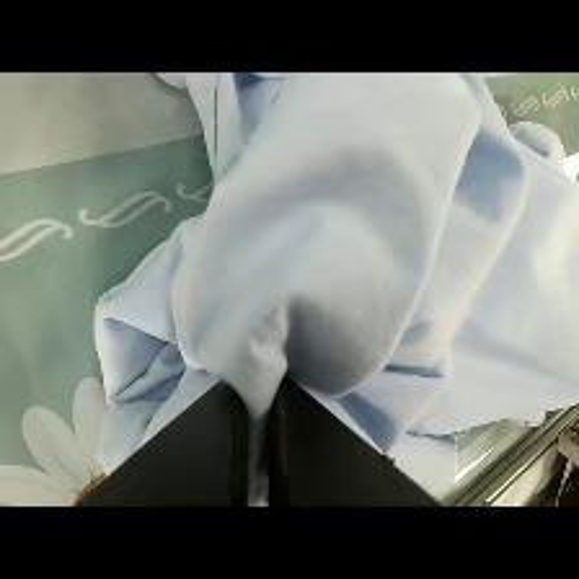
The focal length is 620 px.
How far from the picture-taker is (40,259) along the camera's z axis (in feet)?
0.602

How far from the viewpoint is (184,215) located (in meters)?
0.214

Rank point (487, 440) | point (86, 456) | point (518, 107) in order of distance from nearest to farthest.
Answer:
point (86, 456) < point (518, 107) < point (487, 440)

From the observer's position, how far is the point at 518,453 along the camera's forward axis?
0.534 meters

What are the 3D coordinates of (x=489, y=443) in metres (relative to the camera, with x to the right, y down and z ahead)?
(0.172, 0.113, 0.486)

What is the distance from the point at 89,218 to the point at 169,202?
0.095ft

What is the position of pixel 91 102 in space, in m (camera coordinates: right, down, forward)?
(-0.051, -0.056, 0.177)

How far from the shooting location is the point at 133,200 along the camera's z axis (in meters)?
0.198

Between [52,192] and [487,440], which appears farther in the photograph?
[487,440]

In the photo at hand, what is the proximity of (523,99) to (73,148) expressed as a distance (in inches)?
10.17

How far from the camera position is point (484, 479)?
1.664 feet

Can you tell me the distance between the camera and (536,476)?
1.930 feet

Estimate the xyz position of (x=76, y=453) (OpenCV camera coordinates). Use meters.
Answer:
(-0.068, 0.054, 0.218)

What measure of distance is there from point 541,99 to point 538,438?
1.069 feet

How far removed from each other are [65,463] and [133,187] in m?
0.099

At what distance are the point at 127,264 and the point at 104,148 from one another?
0.129 ft

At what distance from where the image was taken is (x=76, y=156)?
18.0cm

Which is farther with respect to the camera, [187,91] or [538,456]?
[538,456]

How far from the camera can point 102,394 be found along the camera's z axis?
8.53 inches

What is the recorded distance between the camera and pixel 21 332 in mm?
188

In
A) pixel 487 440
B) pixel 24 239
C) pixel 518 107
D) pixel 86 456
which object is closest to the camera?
pixel 24 239

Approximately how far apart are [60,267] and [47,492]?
82 millimetres

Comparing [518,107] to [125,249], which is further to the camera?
[518,107]
